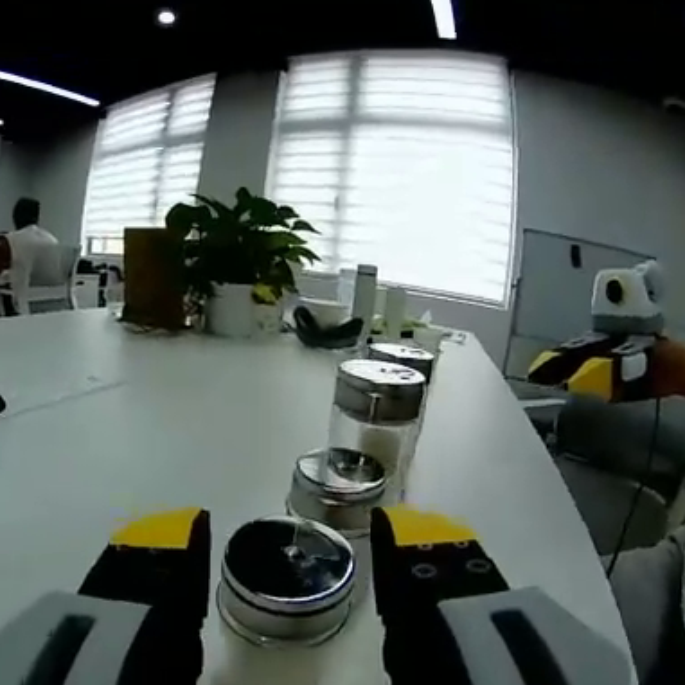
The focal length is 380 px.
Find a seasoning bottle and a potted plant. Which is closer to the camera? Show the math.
Seasoning bottle: at (288, 565), depth ≈ 9.9 cm
Potted plant: at (243, 249), depth ≈ 87.3 cm
Comparison: 9.9 < 87.3
Answer: seasoning bottle
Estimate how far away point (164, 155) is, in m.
3.035
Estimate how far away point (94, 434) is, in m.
0.329
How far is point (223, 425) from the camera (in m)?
0.405
